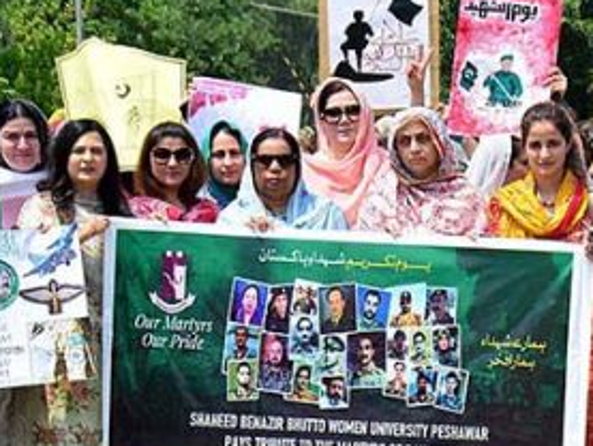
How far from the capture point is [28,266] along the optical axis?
633cm

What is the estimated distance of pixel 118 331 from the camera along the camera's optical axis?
6626 mm

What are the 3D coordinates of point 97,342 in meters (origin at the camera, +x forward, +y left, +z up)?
(6.60, 0.80, -0.48)

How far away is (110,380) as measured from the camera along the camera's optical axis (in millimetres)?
6591

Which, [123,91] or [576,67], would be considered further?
[576,67]

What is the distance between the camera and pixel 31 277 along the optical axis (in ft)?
20.7

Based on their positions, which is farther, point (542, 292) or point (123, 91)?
point (123, 91)

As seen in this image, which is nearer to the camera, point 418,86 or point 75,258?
point 75,258

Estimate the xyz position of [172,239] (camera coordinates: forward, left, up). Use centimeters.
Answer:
(659, 50, -7)

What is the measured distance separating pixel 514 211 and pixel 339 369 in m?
0.96

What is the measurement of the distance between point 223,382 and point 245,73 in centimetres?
5980

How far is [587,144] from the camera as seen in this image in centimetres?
761

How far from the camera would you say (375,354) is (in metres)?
6.55

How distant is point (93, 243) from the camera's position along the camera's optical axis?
6.58 metres

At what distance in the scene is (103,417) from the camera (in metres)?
6.57

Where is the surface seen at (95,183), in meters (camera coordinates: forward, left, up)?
(6.58, 0.81, 0.16)

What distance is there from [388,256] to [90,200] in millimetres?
1225

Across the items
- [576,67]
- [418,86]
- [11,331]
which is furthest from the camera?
[576,67]

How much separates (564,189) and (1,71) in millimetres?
29676

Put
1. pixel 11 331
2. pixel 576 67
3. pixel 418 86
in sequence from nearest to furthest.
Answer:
1. pixel 11 331
2. pixel 418 86
3. pixel 576 67

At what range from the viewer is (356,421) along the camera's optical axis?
654cm

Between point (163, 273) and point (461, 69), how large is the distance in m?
1.99

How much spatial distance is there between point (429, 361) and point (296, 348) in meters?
0.54
